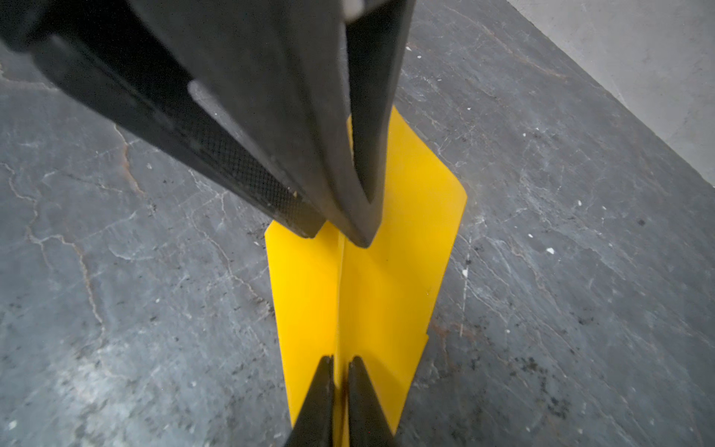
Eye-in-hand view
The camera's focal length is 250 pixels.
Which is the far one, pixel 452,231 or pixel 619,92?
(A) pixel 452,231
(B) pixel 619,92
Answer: B
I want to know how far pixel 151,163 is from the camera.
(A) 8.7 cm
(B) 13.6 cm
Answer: B
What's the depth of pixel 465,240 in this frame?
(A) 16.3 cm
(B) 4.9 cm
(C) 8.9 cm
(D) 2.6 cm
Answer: A
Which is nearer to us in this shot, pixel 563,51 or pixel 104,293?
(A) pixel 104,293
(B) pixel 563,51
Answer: A
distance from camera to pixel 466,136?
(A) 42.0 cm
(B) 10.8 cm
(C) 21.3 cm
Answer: C
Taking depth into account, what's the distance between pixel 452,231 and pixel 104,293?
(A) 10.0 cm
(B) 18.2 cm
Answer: B
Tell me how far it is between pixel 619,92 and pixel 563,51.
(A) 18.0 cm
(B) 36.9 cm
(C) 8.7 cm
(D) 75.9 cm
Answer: C
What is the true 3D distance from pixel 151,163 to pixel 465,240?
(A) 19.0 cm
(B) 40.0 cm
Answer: A
